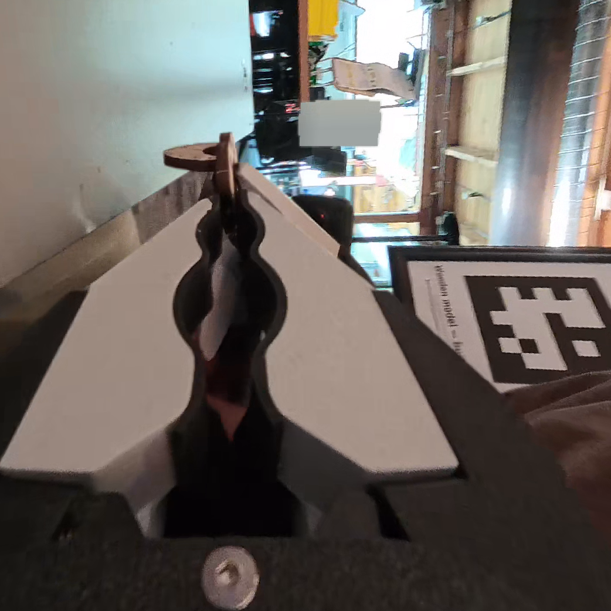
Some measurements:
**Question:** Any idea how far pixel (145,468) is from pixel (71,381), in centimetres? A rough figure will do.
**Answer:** About 2 centimetres

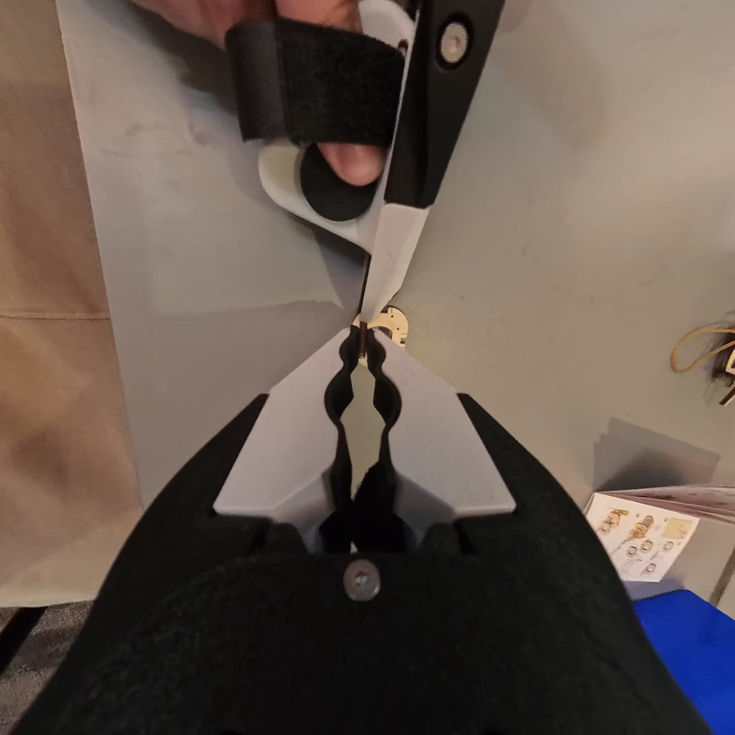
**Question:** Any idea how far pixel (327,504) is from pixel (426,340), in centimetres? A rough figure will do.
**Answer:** About 13 centimetres

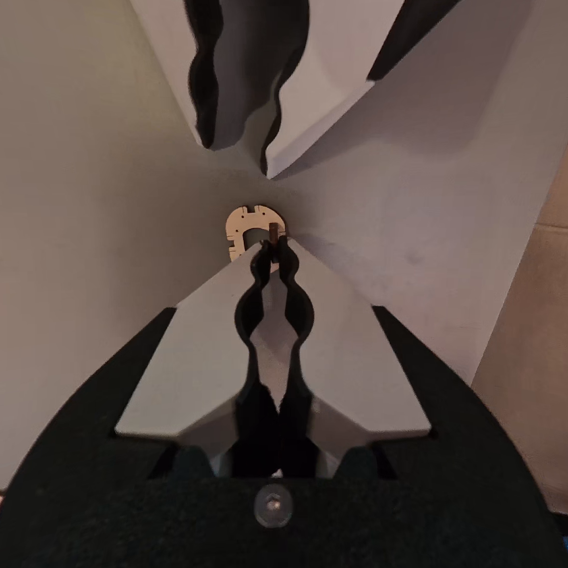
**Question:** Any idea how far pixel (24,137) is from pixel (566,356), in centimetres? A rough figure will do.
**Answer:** About 32 centimetres

